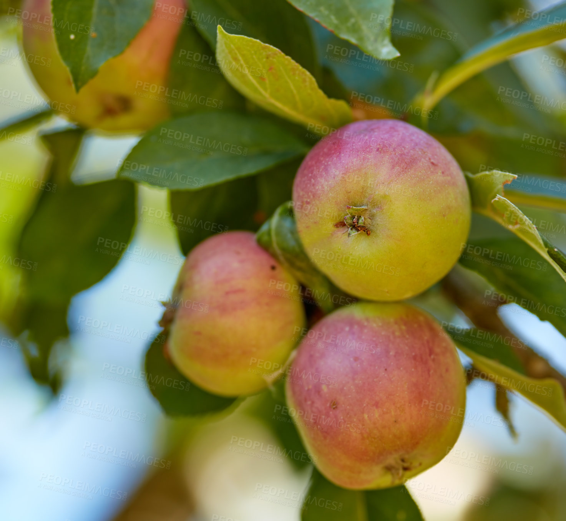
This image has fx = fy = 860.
the apple at (375, 394) est. width:
6.7 centimeters.
the apple calyx at (355, 220) width estimate:
1.2 centimeters.
nearer item, the apple calyx at (355, 220) vs the green leaf at (208, 151):
The apple calyx.
